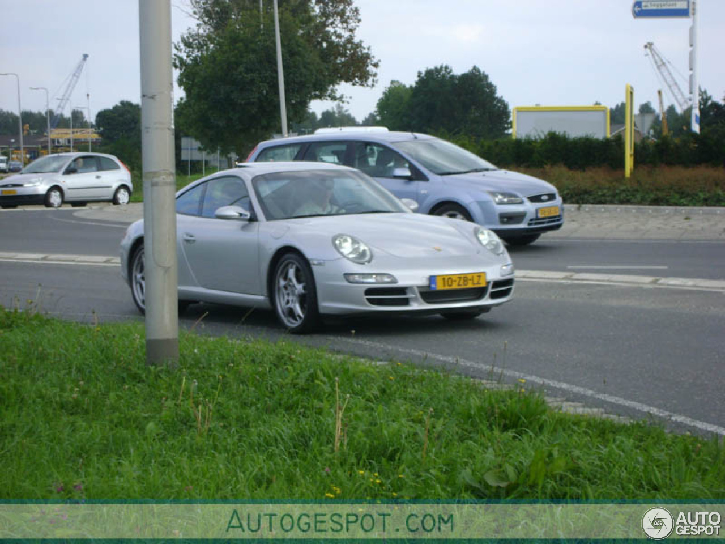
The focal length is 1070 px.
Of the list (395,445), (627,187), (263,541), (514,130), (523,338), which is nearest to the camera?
(263,541)

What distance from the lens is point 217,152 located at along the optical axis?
2665 inches

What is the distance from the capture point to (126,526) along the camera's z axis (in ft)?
12.1

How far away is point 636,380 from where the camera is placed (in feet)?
21.3

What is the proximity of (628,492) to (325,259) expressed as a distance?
4627mm

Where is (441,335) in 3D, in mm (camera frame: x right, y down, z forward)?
(619, 495, 8406)

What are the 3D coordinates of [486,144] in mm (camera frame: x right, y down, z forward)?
(3278, -3368, 28422)

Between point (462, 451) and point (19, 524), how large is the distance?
177 centimetres

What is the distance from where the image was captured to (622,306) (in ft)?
32.0

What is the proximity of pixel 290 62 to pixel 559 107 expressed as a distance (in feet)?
46.4

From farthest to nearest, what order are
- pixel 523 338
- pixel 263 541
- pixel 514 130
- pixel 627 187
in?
pixel 514 130, pixel 627 187, pixel 523 338, pixel 263 541

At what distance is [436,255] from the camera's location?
334 inches

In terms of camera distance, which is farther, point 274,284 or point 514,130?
point 514,130

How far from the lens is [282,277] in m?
8.75

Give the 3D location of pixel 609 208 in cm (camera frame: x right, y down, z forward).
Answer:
(521, -133, 2266)

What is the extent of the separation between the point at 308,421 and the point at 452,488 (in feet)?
3.59

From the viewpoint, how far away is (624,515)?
3729 mm

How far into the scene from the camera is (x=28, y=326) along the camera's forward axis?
26.6 ft

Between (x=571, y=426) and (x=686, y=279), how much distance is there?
7227 millimetres

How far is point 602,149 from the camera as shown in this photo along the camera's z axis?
2597cm

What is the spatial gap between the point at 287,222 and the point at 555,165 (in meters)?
18.4

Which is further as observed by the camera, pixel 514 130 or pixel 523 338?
pixel 514 130

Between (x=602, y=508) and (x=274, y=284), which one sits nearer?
(x=602, y=508)
